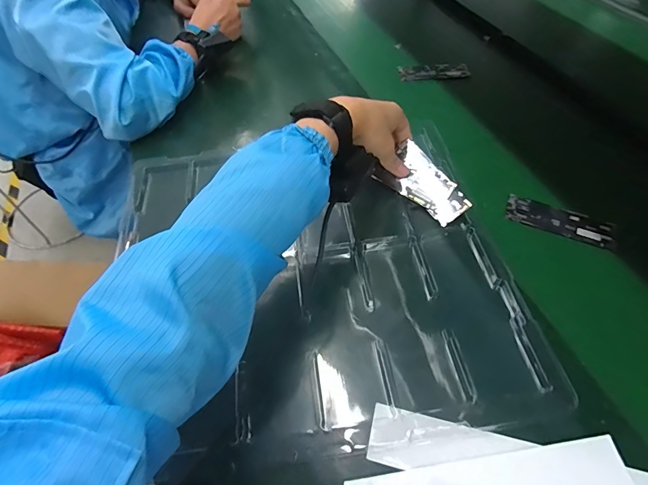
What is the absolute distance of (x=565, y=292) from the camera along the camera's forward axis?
41.2 centimetres

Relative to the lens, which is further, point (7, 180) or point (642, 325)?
point (7, 180)

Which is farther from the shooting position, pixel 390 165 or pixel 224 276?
pixel 390 165

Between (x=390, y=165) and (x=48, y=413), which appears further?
(x=390, y=165)

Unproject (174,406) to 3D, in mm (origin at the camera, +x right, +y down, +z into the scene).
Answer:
(-88, 97, 222)

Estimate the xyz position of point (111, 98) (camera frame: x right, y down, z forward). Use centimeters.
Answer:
(-31.0, -21.1, 54.8)

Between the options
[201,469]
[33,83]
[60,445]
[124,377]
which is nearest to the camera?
[60,445]

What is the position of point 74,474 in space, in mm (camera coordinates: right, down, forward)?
(-110, 103, 166)

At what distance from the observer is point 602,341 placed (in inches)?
14.75

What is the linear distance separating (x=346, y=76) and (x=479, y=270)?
42.6cm

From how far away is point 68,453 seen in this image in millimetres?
171

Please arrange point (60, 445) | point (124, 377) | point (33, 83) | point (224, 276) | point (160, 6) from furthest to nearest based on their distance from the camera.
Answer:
1. point (160, 6)
2. point (33, 83)
3. point (224, 276)
4. point (124, 377)
5. point (60, 445)

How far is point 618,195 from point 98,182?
122.4cm

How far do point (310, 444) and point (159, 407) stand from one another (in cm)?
15.6

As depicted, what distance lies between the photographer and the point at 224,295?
26.2 centimetres

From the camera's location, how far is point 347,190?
1.209 ft

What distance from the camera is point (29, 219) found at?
1502 mm

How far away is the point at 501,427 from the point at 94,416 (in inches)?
12.00

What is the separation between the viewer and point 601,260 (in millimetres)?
419

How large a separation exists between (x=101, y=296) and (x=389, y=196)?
0.38 m

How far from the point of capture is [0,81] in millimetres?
644

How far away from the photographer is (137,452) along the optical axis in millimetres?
182

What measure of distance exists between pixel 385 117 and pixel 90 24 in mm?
471
